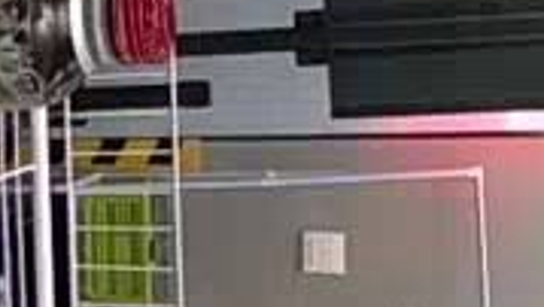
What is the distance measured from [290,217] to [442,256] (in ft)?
1.43

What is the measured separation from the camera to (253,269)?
83.47 inches

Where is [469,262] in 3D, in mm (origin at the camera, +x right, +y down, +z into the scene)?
(537, 300, 2068)

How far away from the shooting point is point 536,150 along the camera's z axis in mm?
2077

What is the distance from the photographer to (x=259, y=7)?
2016mm

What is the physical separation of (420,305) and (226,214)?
23.92 inches

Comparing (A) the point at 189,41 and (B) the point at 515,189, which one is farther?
(B) the point at 515,189

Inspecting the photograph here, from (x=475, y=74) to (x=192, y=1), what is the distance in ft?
3.08

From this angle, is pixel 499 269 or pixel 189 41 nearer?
pixel 189 41

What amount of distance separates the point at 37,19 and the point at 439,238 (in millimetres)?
1967

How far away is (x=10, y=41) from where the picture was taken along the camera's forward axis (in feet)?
0.66

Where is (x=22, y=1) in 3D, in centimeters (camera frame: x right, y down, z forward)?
(-8.0, -4.9, 19.9)

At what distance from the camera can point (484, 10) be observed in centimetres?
134.0

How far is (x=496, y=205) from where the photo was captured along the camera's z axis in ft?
6.86

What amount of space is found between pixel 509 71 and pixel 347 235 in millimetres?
833

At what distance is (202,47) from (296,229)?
913 millimetres

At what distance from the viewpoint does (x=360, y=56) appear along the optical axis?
1.35 meters

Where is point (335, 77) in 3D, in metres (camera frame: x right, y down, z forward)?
(0.126, -0.160, 1.418)

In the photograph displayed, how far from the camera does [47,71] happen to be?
0.21 metres

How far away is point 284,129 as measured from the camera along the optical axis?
2.08m
